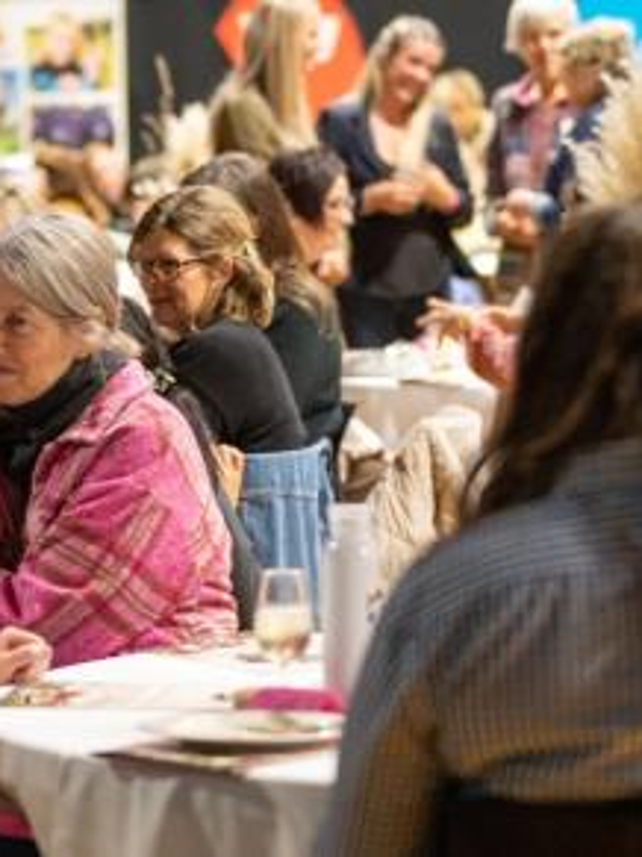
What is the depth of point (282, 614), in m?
5.232
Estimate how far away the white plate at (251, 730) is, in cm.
506.7
